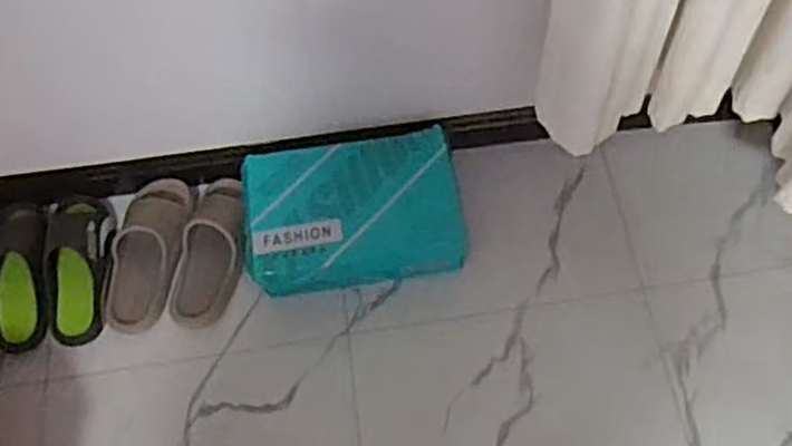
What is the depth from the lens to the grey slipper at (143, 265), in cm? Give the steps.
Edges: (168, 178), (121, 332)
Physical size across the view ~ 27.7 cm
Apparent size = sqrt((168 - 121)**2 + (332 - 178)**2) = 161 px
Focal length ~ 820 px
Distance from the camera = focal length * physical size / apparent size = 820 * 27.7 / 161 = 141.1 cm
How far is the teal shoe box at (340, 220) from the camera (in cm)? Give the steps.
Edges: (244, 229), (459, 194)
Physical size across the view ~ 36.8 cm
Apparent size = sqrt((459 - 244)**2 + (229 - 194)**2) = 218 px
Distance from the camera = focal length * physical size / apparent size = 820 * 36.8 / 218 = 138.4 cm
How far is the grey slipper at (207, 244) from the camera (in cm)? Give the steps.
Edges: (227, 178), (196, 328)
Physical size across the view ~ 26.4 cm
Apparent size = sqrt((227 - 196)**2 + (328 - 178)**2) = 153 px
Distance from the camera = focal length * physical size / apparent size = 820 * 26.4 / 153 = 141.5 cm
